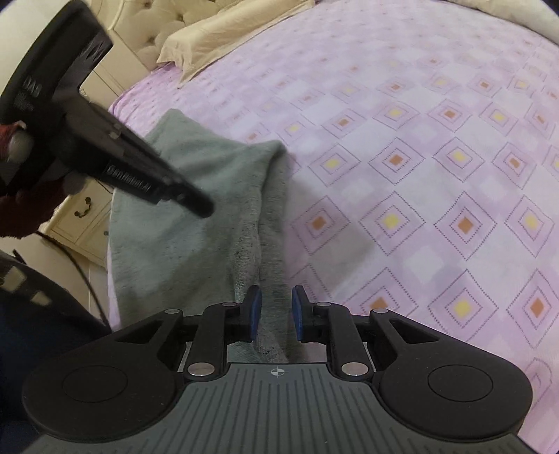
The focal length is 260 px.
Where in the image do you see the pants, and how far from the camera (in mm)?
(224, 180), 249 mm

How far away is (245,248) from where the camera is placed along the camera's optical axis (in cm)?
19.1

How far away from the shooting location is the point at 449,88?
228mm

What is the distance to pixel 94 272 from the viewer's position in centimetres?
105.0

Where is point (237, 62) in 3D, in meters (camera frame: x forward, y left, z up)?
(0.527, 0.092, 0.423)

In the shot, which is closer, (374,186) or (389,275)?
(389,275)

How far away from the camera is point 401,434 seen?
0.113 feet

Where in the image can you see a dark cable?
[86,280]

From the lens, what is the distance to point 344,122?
263mm

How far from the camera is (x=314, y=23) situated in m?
0.506

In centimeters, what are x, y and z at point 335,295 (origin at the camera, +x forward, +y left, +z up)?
(18.1, -4.4, -4.4)

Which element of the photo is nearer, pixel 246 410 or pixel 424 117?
pixel 246 410

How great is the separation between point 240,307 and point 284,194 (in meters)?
0.158

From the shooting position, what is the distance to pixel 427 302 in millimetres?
150

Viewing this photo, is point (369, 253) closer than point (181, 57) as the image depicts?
Yes

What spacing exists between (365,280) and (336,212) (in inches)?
2.58

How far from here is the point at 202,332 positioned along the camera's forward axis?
74 mm

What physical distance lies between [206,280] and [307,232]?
9.2 cm

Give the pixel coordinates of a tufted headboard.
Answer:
(157, 21)

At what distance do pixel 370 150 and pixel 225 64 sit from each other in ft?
1.748
